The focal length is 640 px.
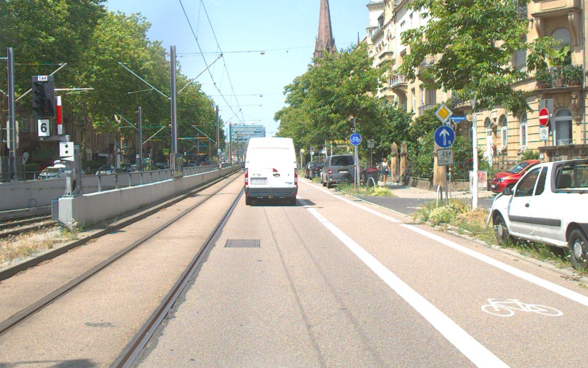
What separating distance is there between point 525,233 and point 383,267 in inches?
123

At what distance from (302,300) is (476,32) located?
1060 cm

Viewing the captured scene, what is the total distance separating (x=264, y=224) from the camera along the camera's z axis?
16.5m

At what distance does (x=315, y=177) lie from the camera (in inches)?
2064

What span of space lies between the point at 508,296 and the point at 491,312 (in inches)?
40.5

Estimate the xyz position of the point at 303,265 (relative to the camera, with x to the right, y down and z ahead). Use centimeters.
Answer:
(14, 119, 982)

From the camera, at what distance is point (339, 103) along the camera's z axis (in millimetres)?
34202

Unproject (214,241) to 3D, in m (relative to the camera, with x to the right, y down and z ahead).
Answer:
(-1.61, 1.11, 12.88)

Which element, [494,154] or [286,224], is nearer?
[286,224]

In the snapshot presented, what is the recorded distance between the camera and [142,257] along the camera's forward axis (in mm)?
10653

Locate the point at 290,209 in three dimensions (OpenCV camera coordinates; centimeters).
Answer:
(-15, 83, 2221)

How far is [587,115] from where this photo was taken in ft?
104

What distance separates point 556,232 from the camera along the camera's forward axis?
33.4 feet

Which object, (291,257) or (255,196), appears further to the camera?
(255,196)

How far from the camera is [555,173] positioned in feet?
33.9

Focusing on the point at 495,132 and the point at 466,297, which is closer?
the point at 466,297

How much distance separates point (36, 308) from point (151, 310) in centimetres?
131

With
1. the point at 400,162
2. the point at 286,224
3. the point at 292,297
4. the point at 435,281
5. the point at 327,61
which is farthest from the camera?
the point at 400,162

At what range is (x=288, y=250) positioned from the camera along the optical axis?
11.4 m

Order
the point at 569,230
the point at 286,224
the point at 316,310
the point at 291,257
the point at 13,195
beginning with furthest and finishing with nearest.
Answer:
the point at 13,195
the point at 286,224
the point at 291,257
the point at 569,230
the point at 316,310

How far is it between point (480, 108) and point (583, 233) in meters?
6.77

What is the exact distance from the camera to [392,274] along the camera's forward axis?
9.16 metres

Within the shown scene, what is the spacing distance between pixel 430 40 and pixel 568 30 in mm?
19683
